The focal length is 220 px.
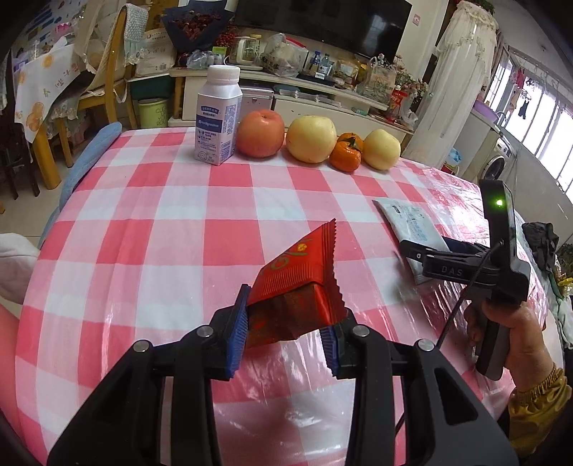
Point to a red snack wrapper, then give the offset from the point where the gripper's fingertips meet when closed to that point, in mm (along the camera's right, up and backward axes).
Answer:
[297, 265], offset (6, 21, 38)

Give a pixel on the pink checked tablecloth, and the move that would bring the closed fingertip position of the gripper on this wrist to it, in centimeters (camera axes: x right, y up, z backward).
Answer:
(161,214), offset (-12.9, 5.5, -7.6)

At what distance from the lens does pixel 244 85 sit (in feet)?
3.523

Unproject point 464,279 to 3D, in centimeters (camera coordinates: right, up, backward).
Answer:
(17.0, -4.3, -15.1)

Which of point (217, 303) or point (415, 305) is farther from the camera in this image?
point (415, 305)

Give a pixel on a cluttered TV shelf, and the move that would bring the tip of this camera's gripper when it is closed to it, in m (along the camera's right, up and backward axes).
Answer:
[286,86], offset (0.022, 0.959, -1.026)

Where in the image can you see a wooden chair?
[107,82]

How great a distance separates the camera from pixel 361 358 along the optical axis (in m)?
0.063

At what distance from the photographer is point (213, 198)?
0.240 m

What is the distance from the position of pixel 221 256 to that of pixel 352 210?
181 mm

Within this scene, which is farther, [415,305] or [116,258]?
[415,305]

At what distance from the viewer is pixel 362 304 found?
189 millimetres

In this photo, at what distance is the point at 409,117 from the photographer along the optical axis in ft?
4.393

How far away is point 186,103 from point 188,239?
1.263m

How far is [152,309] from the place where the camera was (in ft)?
0.467

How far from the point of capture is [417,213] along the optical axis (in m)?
0.296

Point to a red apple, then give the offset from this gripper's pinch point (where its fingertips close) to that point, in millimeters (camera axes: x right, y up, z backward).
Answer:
(260, 133), offset (-31, 175, -154)

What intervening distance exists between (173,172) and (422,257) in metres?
0.320

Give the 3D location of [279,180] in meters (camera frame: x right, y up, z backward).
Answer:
(-0.004, 0.072, -0.292)

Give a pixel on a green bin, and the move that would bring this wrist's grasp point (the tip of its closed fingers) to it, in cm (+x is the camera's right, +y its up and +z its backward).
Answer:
(152, 113), offset (-83.2, 80.1, -92.5)

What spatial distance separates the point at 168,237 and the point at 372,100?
1.620m

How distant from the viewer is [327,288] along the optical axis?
3.17 inches

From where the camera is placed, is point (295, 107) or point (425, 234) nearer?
point (425, 234)
